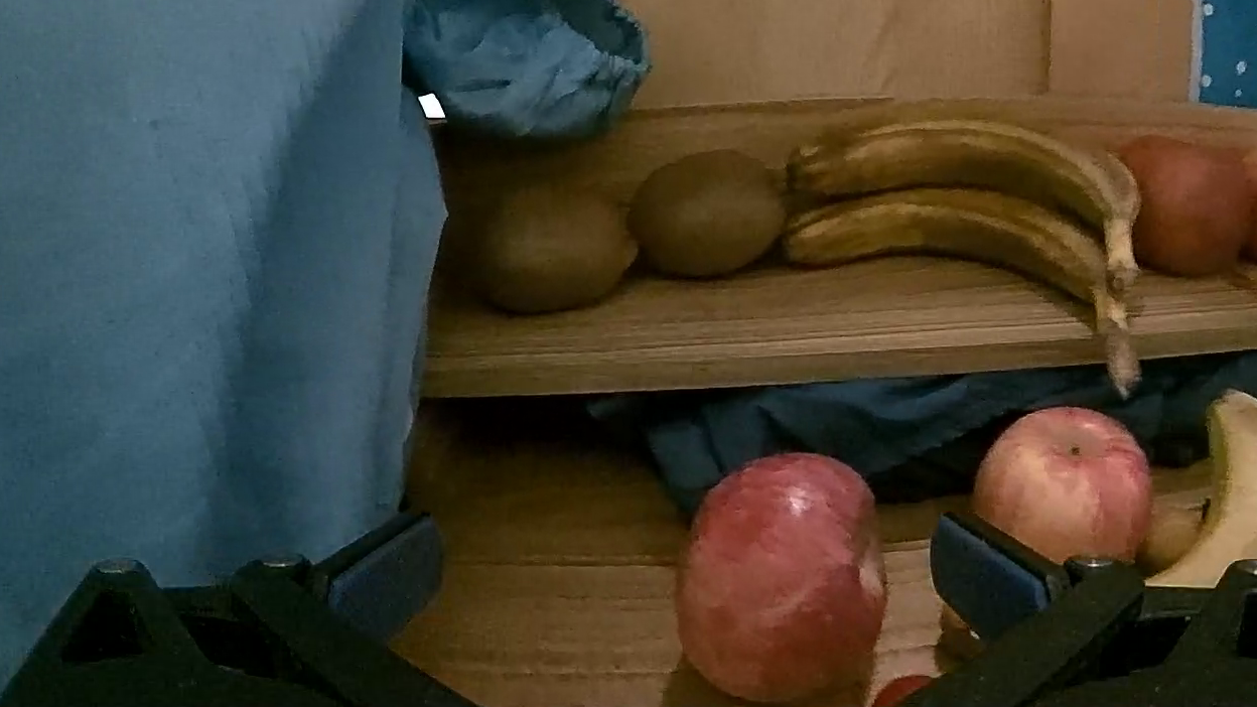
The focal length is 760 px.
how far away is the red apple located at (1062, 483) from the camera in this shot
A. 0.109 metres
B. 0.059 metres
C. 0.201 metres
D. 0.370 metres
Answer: C. 0.201 metres
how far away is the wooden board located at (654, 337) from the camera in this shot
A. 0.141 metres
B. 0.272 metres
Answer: B. 0.272 metres
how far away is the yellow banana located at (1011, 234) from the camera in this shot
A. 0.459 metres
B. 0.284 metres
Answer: B. 0.284 metres
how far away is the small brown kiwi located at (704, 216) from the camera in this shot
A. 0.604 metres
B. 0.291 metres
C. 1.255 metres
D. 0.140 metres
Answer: B. 0.291 metres
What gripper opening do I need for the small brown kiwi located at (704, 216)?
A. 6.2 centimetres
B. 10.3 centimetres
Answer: A. 6.2 centimetres
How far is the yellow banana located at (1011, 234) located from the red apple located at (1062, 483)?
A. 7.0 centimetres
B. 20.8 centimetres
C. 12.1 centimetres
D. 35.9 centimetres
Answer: C. 12.1 centimetres
